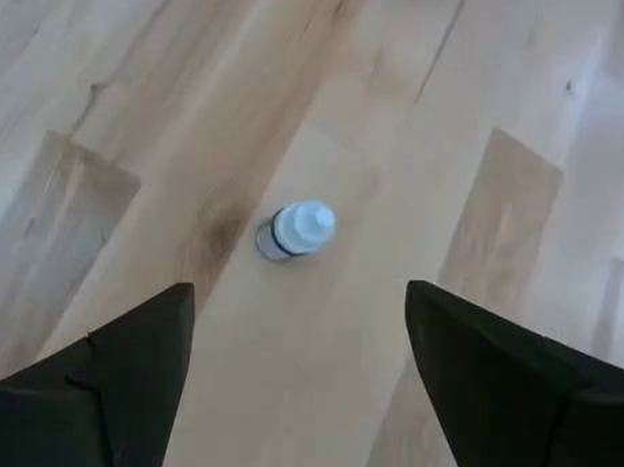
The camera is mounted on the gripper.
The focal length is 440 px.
i need the depth for the small white-capped bottle at 296,232 -> Somewhere near 14.8cm.
Where does the small white-capped bottle at 296,232 lie vertically with respect to the gripper's line of approach, according to the wrist camera? -> You need 0.3cm up.
